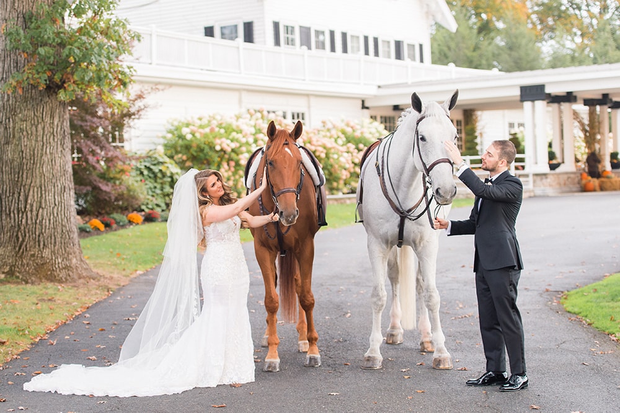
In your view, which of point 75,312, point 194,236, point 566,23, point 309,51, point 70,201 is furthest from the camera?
point 566,23

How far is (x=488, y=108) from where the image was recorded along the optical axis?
3431cm

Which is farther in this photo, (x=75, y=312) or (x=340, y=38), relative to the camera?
(x=340, y=38)

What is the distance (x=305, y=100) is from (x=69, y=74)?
18878 millimetres

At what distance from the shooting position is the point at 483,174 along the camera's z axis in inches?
1084

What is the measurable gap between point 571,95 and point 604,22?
1857cm

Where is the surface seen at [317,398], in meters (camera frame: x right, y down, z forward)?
(0.05, 1.47, 5.79)

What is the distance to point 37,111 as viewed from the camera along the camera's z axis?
36.0 feet

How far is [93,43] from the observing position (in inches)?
421

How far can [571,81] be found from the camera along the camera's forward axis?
26688 mm

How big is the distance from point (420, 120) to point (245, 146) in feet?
52.7

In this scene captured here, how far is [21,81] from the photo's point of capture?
10.5 m

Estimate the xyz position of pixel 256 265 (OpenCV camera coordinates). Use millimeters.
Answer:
(-959, 1060, 13633)

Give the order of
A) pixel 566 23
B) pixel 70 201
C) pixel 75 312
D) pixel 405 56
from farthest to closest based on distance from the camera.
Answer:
1. pixel 566 23
2. pixel 405 56
3. pixel 70 201
4. pixel 75 312

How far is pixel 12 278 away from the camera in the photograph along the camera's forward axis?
1085cm

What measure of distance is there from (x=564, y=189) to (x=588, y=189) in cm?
106

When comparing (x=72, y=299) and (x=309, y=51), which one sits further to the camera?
(x=309, y=51)

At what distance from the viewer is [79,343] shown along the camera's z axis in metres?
7.94

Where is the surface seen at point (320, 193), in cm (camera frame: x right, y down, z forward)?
(10, -13, 732)

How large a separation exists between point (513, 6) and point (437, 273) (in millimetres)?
42729

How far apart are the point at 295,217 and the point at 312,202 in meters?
0.94

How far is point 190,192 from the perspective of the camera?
22.1ft

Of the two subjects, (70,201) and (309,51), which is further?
(309,51)
